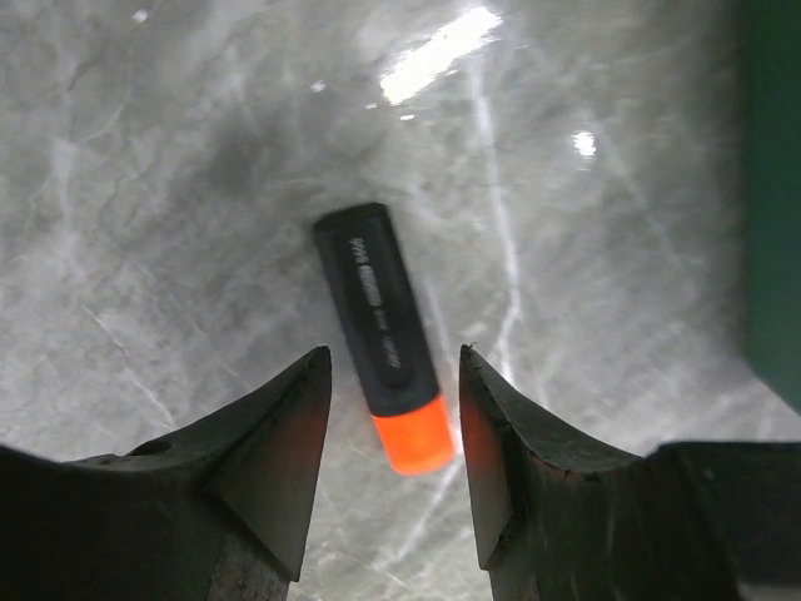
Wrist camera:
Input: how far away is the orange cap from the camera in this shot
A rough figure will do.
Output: About 182 millimetres.
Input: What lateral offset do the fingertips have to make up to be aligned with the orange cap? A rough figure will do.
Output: Right: 8 millimetres.
